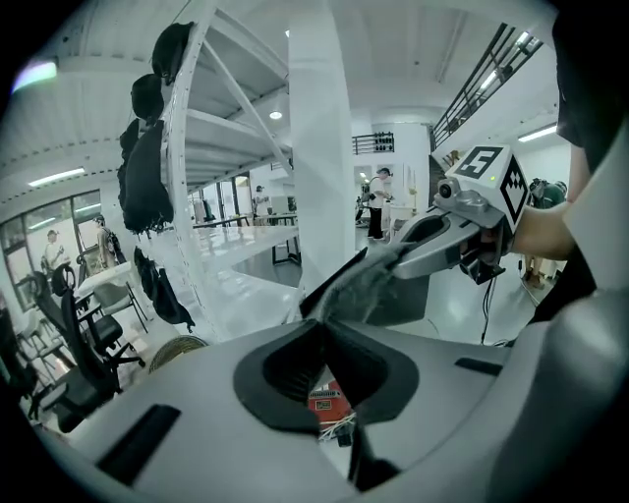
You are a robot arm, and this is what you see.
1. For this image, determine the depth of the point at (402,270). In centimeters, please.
14
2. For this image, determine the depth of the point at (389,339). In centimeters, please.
7
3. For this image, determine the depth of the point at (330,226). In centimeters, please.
59
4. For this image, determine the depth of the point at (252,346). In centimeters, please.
6
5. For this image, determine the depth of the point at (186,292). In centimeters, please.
87
